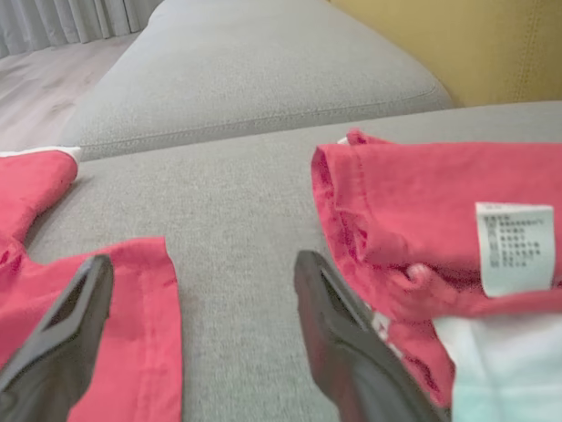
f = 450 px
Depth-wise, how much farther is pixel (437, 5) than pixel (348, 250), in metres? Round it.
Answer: Around 0.47m
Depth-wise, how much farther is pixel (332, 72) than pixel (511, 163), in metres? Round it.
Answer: Around 0.39m
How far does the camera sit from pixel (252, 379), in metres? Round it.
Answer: Around 0.19m
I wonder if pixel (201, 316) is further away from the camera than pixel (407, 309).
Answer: Yes
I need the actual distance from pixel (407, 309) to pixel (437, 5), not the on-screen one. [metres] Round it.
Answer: Around 0.64m
